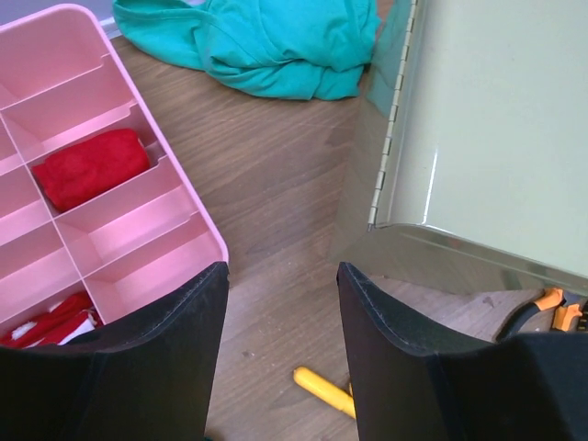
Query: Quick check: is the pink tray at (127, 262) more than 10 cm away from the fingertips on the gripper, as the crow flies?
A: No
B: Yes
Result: B
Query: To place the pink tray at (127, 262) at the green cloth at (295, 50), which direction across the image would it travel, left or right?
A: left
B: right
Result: B
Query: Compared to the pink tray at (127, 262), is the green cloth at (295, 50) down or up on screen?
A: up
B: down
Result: A
